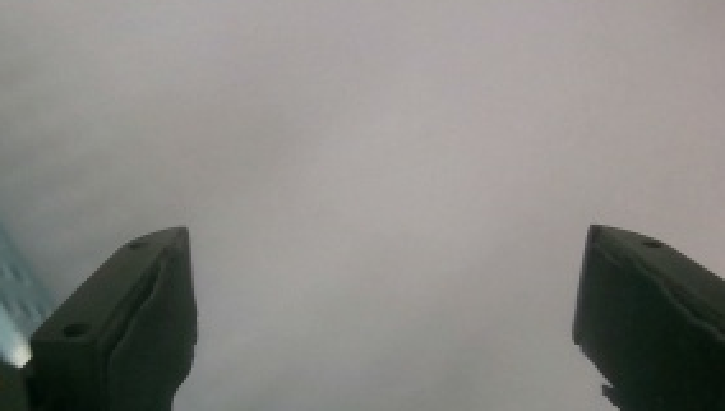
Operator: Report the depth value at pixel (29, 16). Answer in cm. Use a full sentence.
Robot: The camera sees pixel (29, 16) at a depth of 21.1 centimetres.
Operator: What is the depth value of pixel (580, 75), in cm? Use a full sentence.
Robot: Pixel (580, 75) is at a depth of 26.1 centimetres.
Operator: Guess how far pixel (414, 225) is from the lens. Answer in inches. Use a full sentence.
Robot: The depth of pixel (414, 225) is 8.9 inches.
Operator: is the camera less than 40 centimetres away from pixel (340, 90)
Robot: yes
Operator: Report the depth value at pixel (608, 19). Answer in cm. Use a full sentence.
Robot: Looking through the camera, pixel (608, 19) is about 27.2 centimetres away.
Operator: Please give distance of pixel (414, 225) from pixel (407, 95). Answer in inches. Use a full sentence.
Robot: The distance from pixel (414, 225) to pixel (407, 95) is 2.2 inches.
